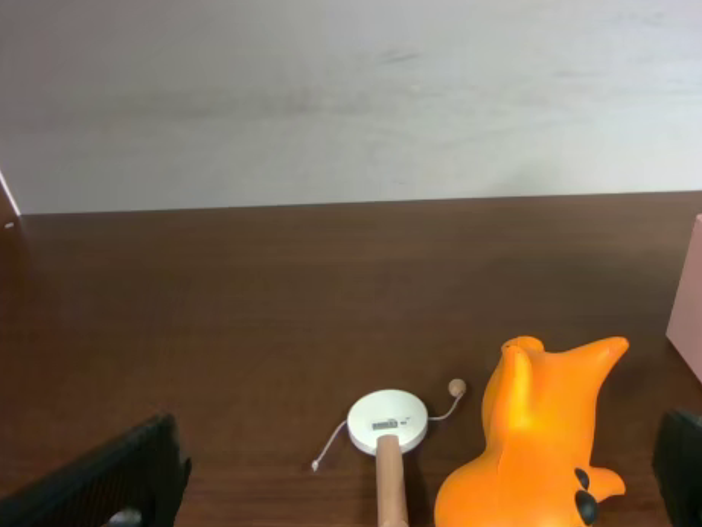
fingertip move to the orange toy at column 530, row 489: right: 45 mm; down: 104 mm; forward: 73 mm
